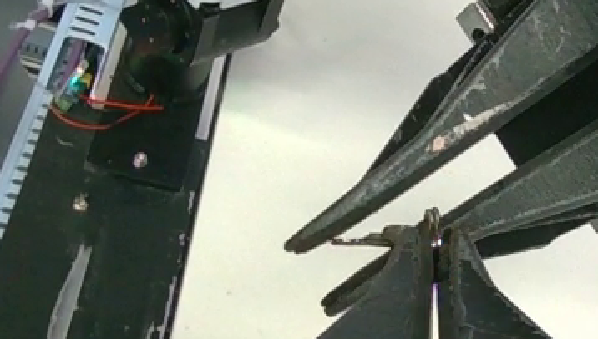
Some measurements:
Q: Compute the depth of the surface at 14,189 in camera coordinates. No need to be exact.
A: Roughly 0.53 meters from the viewpoint.
Q: The surface at 116,244 or the surface at 592,24, which one's closer?
A: The surface at 592,24 is closer to the camera.
Q: The surface at 316,54 — depth? No need to be exact.
A: Estimated at 0.68 meters.
Q: what's the real distance the surface at 116,244 to the surface at 491,101
No need to be exact.
A: About 0.42 meters apart.
Q: Which is nearest the camera out of the surface at 368,72 and the surface at 79,278?
A: The surface at 79,278 sits closer.
Q: How far into the scene is the surface at 491,101, counting from the camera? No need to be exact.
A: Around 0.16 meters.
